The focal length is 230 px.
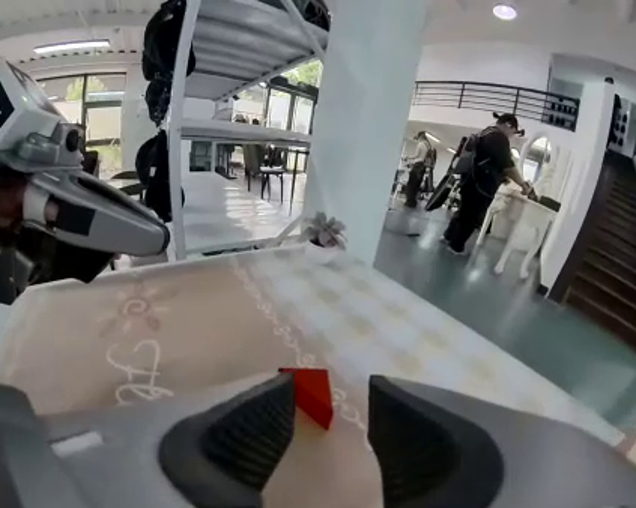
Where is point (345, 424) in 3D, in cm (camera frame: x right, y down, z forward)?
(2.1, 14.1, 15.8)

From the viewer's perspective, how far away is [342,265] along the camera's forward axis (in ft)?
1.409

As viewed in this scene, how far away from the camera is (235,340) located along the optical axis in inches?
9.03

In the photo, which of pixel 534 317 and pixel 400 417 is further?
pixel 534 317

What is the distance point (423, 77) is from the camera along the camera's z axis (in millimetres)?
4761

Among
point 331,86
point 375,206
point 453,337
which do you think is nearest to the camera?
point 453,337

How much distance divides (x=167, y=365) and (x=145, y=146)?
2.813 ft

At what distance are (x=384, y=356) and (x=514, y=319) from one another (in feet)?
5.425

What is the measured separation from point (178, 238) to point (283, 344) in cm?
59.5

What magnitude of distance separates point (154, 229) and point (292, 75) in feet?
17.915

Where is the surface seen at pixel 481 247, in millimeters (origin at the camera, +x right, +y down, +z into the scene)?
(2181, -109, 2587)

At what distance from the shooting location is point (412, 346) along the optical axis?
0.251 m

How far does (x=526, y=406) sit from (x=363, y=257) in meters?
0.760

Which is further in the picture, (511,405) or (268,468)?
(511,405)

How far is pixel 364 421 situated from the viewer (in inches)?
6.35

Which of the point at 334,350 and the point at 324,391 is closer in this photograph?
the point at 324,391

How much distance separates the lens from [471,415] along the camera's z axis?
0.049 meters

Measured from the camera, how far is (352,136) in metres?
0.640

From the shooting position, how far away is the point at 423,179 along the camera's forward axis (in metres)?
3.674

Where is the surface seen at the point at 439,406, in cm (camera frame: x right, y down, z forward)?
(3.9, 4.9, 5.8)

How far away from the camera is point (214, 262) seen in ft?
1.223

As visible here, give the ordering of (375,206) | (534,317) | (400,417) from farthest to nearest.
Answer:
(534,317), (375,206), (400,417)

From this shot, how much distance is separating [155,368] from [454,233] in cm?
260.8
